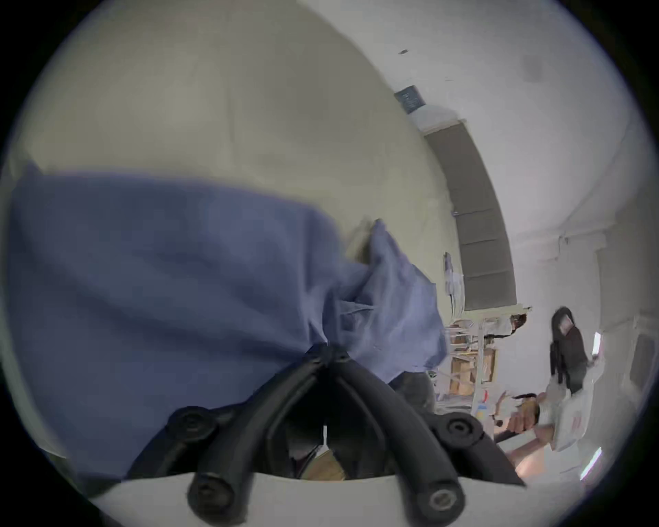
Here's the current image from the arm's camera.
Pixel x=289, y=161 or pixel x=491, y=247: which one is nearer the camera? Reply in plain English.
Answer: The nearer one is pixel x=289, y=161.
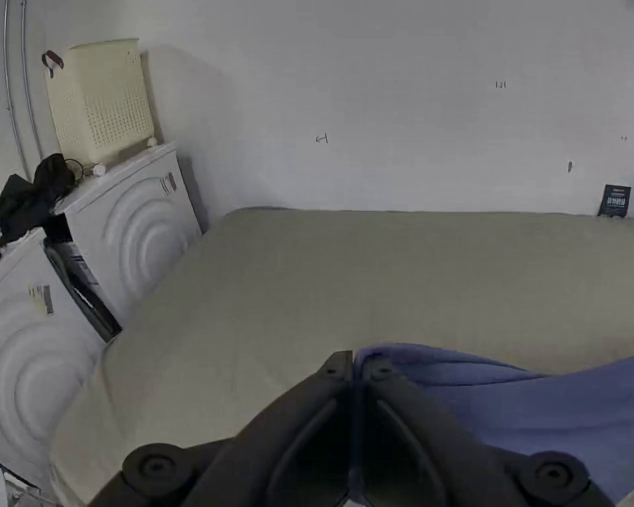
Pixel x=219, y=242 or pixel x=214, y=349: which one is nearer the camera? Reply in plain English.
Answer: The nearer one is pixel x=214, y=349.
